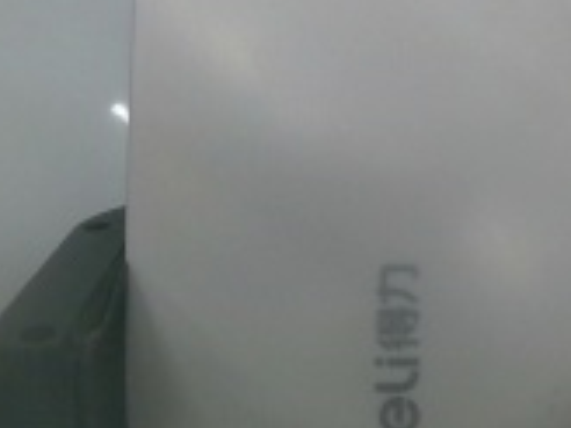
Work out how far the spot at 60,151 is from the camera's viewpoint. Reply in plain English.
16.1 cm from the camera.
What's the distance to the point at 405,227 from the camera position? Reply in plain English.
7.3 cm from the camera.
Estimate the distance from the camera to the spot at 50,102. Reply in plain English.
16.3 cm or so.
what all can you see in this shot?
a big pale flat-faced object, a dark gripper finger, a light shiny background
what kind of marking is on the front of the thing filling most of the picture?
sideways grey lettering, "eli得力"
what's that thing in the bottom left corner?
a dark grey gripper finger
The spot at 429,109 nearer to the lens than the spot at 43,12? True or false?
true
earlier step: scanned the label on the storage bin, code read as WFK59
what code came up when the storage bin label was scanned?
the bin label's code was WFK59.
